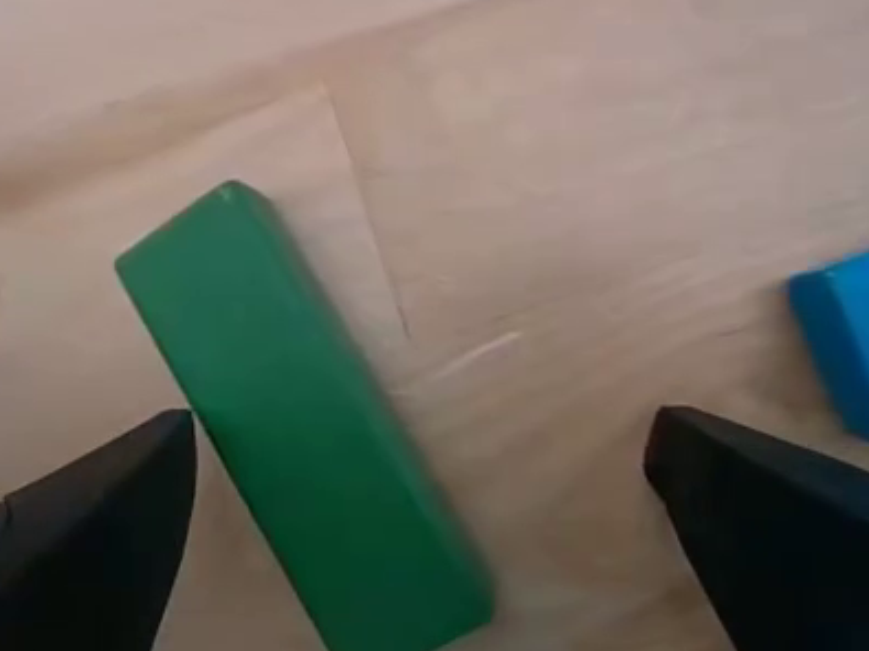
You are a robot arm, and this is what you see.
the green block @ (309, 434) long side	7.6 cm
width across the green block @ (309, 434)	2.6 cm
